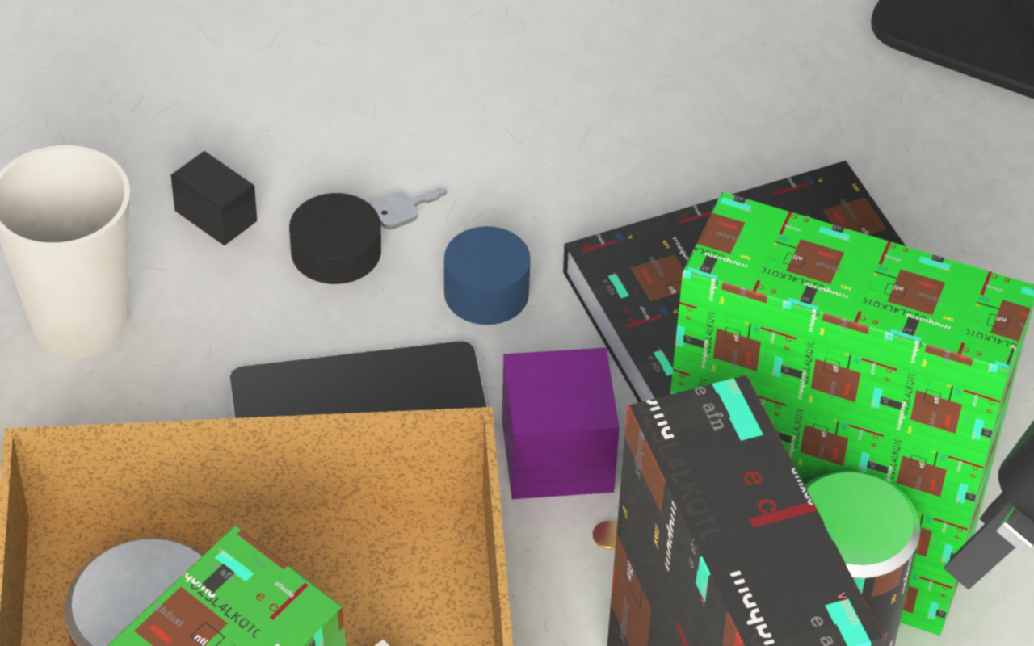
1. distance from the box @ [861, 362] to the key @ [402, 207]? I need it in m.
That's roughly 0.41 m.
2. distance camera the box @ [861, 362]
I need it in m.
Approximately 1.26 m.
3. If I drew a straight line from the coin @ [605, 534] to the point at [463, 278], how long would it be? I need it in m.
The distance is about 0.18 m.
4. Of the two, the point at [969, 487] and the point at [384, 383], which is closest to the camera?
The point at [969, 487] is nearer.
